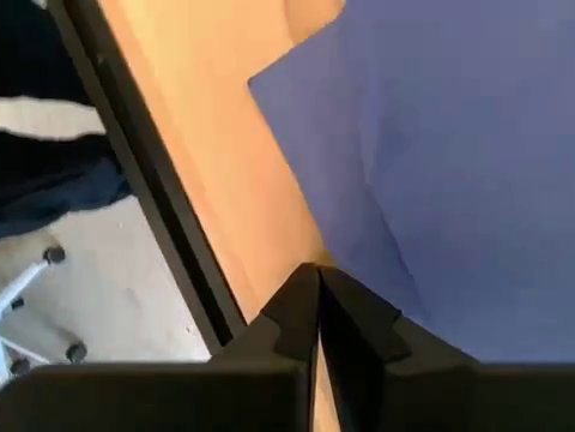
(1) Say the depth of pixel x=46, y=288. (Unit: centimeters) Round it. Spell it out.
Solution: One hundred forty-one centimetres
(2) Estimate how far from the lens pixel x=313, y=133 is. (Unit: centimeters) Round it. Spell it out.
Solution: Ten centimetres
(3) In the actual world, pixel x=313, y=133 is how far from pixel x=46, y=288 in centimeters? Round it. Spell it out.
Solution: One hundred sixty-one centimetres
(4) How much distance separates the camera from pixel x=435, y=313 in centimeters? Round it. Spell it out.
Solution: Ten centimetres
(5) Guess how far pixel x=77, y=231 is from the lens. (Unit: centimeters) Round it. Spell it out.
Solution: One hundred twenty-nine centimetres
